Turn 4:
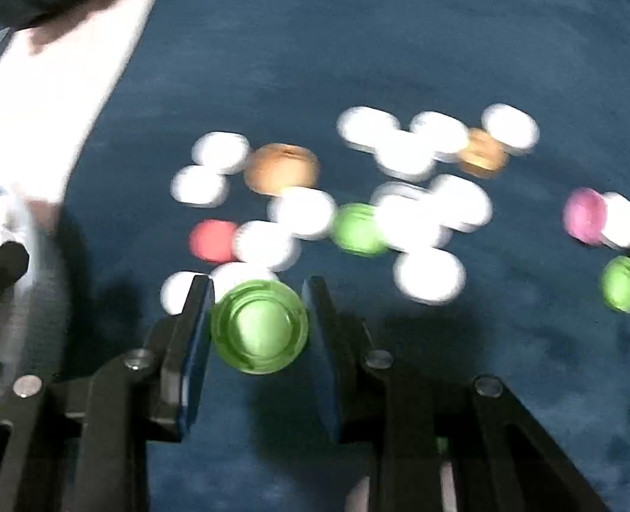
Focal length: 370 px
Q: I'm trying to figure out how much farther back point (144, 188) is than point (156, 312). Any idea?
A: ~1.6 inches.
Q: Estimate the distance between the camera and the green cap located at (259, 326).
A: ~4.5 inches.
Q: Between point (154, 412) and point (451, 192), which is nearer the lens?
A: Point (154, 412).
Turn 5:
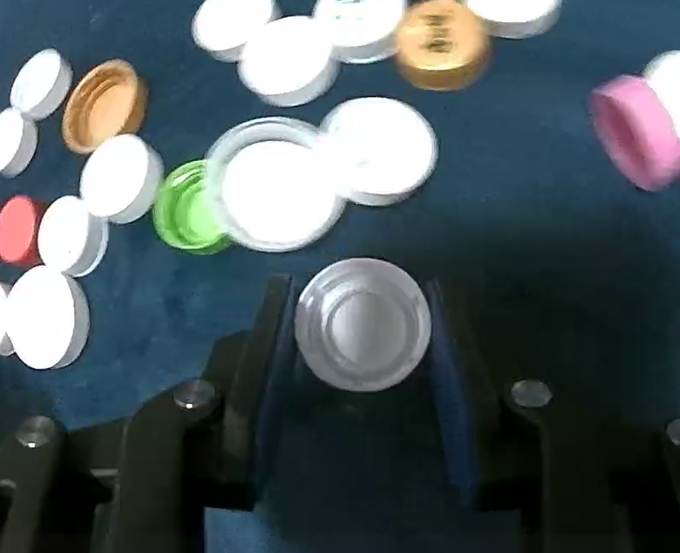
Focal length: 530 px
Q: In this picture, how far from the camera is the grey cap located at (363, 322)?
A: ~4.7 inches.
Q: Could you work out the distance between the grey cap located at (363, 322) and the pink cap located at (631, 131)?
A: ~3.3 inches.
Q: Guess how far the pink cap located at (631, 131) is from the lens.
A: ~4.6 inches.
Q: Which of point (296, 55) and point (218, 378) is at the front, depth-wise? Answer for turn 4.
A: Point (218, 378).
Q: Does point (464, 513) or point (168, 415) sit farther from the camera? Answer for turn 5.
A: Point (464, 513).
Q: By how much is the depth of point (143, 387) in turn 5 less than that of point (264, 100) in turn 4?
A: 4.4 inches.
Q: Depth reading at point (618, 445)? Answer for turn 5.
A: ~2.9 inches.
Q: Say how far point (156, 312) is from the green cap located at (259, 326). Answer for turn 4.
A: ~6.3 inches.
